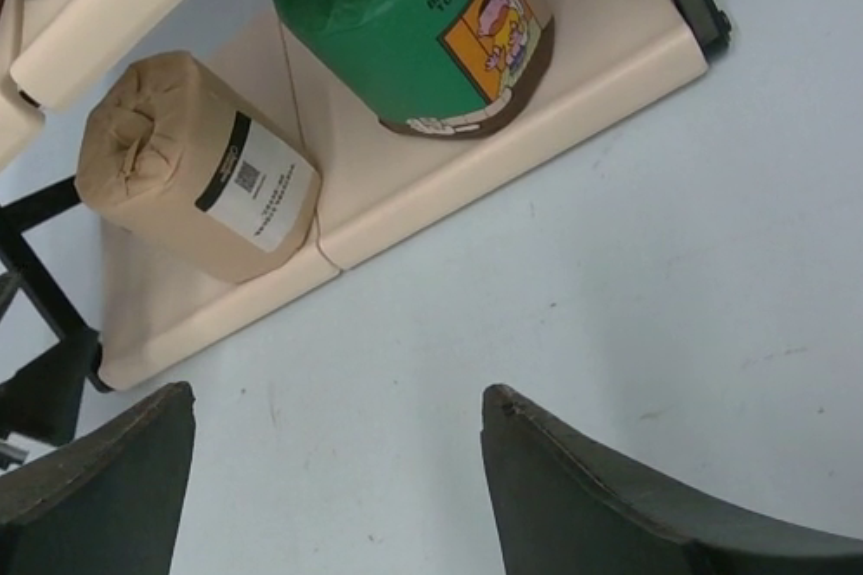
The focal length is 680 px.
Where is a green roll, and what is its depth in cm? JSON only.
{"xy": [428, 7], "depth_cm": 29.1}
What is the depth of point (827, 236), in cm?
28.1
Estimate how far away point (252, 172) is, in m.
0.388
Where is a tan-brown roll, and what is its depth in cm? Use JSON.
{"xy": [194, 163], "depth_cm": 36.1}
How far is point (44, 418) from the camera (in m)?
0.433
